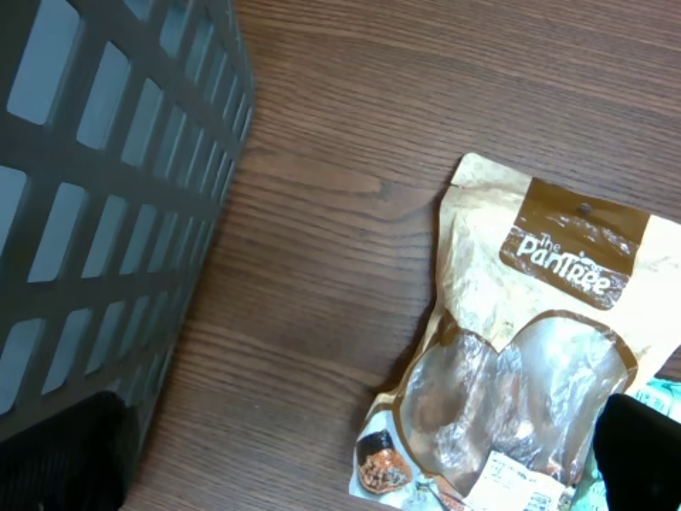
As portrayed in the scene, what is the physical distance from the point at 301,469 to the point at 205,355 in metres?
0.097

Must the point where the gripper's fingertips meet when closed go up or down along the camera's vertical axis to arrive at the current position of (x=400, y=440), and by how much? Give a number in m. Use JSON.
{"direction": "down", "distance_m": 0.076}

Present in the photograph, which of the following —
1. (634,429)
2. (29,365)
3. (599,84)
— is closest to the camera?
(634,429)

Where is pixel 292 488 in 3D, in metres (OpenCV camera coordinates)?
(-0.031, 0.152, 0.300)

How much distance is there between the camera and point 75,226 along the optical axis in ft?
0.438

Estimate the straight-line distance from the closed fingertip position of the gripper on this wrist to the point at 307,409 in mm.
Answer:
217

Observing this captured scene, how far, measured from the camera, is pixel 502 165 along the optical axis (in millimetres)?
292

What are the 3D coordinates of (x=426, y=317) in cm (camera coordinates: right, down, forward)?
(5.6, 4.0, 29.7)

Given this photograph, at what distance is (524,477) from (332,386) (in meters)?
0.125

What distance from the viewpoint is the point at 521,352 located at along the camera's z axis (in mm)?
257

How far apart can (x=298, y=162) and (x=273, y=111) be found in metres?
0.039

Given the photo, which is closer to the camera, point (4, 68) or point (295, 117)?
point (4, 68)

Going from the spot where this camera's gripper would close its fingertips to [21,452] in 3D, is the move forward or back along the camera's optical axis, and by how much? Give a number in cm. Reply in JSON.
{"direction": "back", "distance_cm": 2.7}

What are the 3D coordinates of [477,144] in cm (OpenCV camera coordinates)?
(8.9, -7.3, 29.9)

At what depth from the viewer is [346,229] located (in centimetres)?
30.2

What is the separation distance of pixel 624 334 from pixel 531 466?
9.2 centimetres

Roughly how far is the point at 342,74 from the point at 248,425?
0.786 ft

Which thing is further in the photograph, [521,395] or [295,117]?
[295,117]

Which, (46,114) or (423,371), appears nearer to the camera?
(46,114)

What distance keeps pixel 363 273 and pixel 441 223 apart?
0.060 metres

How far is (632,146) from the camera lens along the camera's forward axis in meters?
0.292

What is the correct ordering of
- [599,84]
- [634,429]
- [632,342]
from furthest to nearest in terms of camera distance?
[599,84], [632,342], [634,429]

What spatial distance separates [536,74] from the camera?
0.298 metres

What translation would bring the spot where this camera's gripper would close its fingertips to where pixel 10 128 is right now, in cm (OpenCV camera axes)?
(-7.0, -6.1, 0.2)

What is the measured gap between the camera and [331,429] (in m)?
0.299

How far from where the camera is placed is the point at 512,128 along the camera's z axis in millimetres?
297

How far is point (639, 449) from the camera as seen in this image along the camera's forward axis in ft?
0.258
